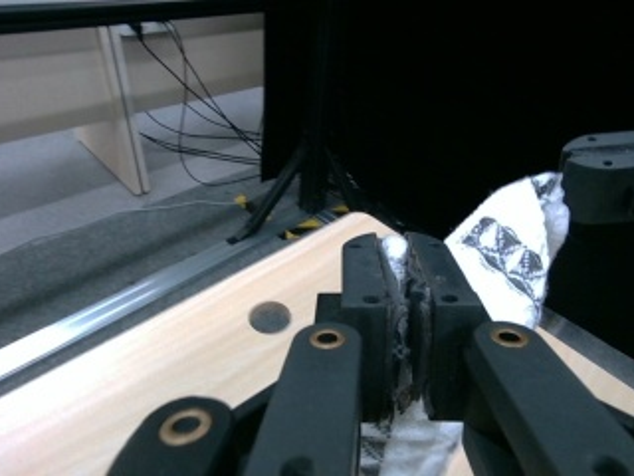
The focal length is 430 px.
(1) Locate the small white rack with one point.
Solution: I don't see any small white rack in this image.
(2) how far between the cloth at (512,246) and the point at (197,82)
[feet] No need to be exact. Tell me briefly.
Solution: Estimated: 6 ft.
